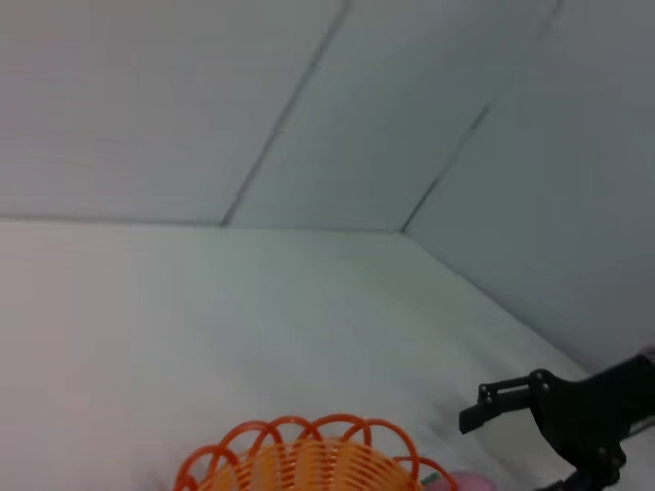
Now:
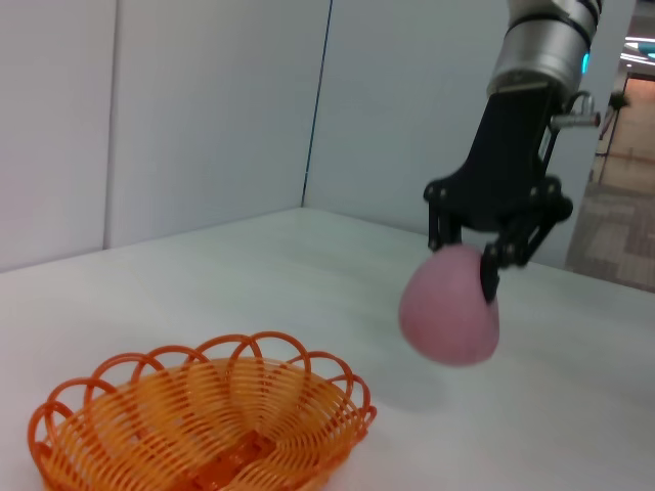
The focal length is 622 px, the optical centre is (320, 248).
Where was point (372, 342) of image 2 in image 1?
[459, 452]
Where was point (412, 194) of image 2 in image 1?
[516, 272]
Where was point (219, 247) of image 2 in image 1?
[323, 263]
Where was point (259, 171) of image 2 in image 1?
[381, 193]
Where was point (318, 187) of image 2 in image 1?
[424, 223]
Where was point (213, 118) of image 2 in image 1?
[367, 134]
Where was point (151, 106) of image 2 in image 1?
[322, 110]
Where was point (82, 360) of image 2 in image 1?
[193, 378]
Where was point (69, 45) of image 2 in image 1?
[281, 33]
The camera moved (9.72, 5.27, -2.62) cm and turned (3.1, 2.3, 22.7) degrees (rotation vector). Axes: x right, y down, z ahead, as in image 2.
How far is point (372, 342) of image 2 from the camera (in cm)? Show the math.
Same point in image 1: (459, 452)
Lens distortion: small
Corrected for the turn = (459, 452) rotated by (-3.1, -2.3, -22.7) degrees = (510, 421)
Disparity in x = 510 - 372 = 138 px
Pixels from centre = 510 - 320 = 190 px
Depth = (focal length · move right - pixels from centre · move ahead) / disparity = (622 · 9.72 - 190 · (-2.62)) / 138 = (6045.84 - (-497.8)) / 138 = 6543.64 / 138 = 47.4 cm
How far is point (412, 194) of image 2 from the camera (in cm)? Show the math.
Same point in image 1: (516, 272)
Lens distortion: small
Corrected for the turn = (516, 272) rotated by (-3.1, -2.3, -22.7) degrees = (490, 233)
Disparity in x = 490 - 412 = 78 px
Pixels from centre = 490 - 320 = 170 px
Depth = (focal length · move right - pixels from centre · move ahead) / disparity = (622 · 9.72 - 170 · (-2.62)) / 78 = (6045.84 - (-445.4)) / 78 = 6491.24 / 78 = 83.2 cm
